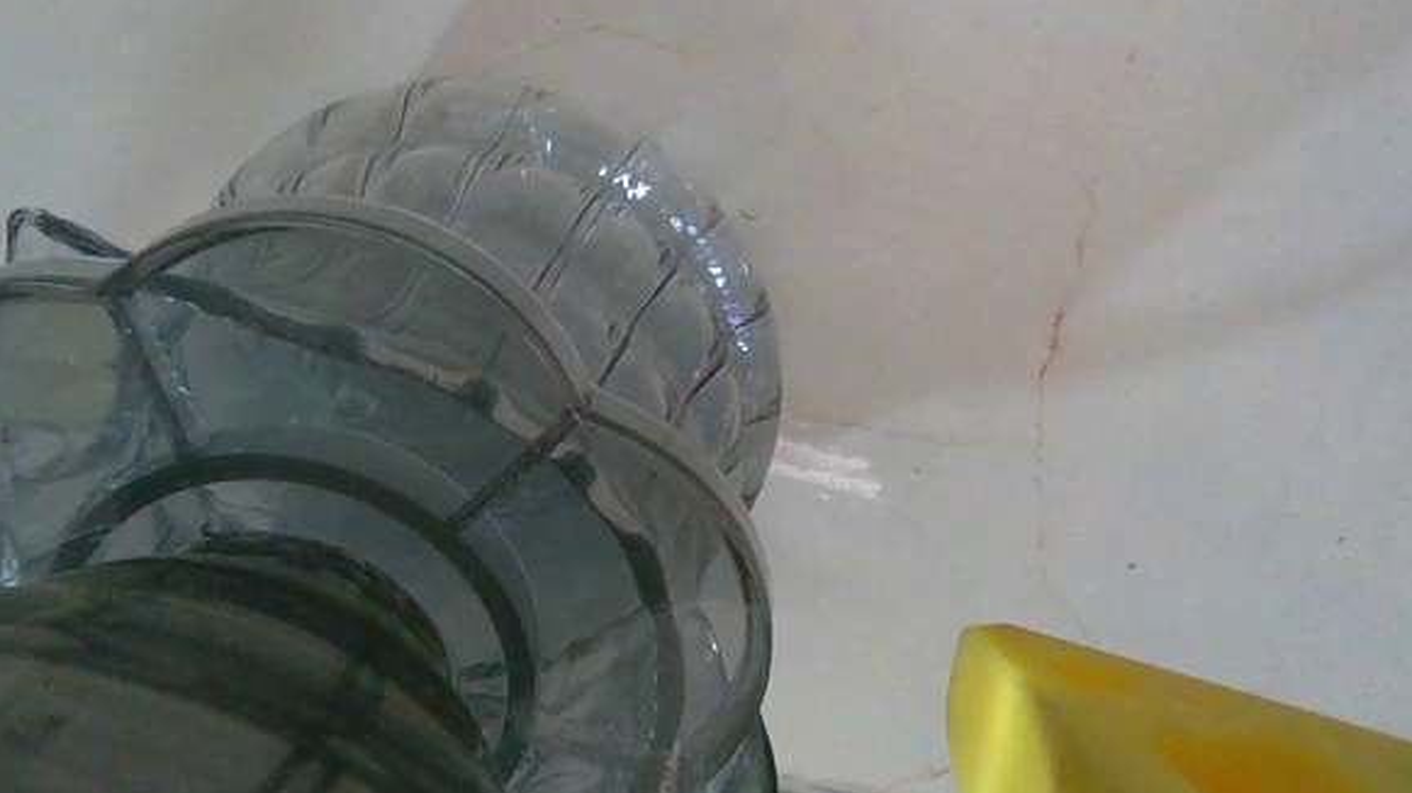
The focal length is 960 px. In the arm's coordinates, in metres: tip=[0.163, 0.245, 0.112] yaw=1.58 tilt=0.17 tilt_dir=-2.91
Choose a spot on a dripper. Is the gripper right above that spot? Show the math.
Dripper: at (225, 543)
Going straight down, the gripper lands at: (663, 345)
Gap right in the picture ≈ -0.040 m
Gap up in the picture ≈ 0.013 m, ignoring height (the point only appears below the landing spot because of the viewpoint)
Picture right, in the arm's axes = (cos(yaw), sin(yaw)) = (cos(1.58), sin(1.58)) = (-0.009, 1.000)
Picture up, in the arm's axes = (-sin(yaw), cos(yaw)) = (-1.000, -0.009)
Move = gap right × picture right + gap up × picture up = -0.040 × (-0.009, 1.000) + 0.013 × (-1.000, -0.009) = (-0.013, -0.040) m
New position = tip + move = (0.163, 0.245) + (-0.013, -0.040) = (0.150, 0.205) m
Distance to move = √((-0.013)² + (-0.040)²) = 0.042 m
Lined up (within 0.02 m)? 0.042 ≥ 0.02, so no
